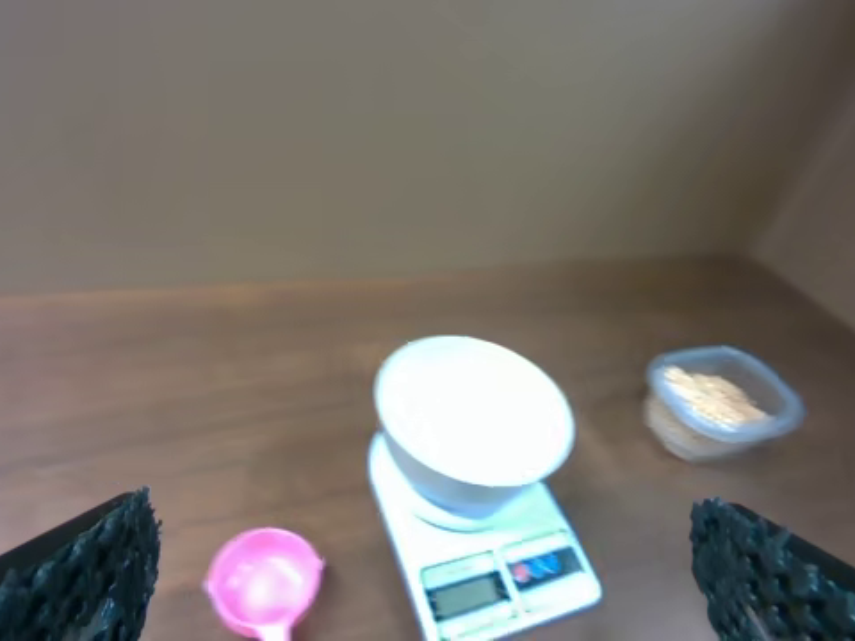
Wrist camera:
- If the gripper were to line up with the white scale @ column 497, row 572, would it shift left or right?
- My answer: right.
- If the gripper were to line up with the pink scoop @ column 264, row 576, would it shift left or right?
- My answer: left.
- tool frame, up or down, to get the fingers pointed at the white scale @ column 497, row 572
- Move the gripper down.
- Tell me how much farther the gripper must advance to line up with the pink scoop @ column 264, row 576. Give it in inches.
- 9.1 in more.
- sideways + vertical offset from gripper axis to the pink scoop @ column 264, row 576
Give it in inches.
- Shift 5.1 in left and 11.4 in down.
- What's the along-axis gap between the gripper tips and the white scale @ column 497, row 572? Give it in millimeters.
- 253 mm ahead.
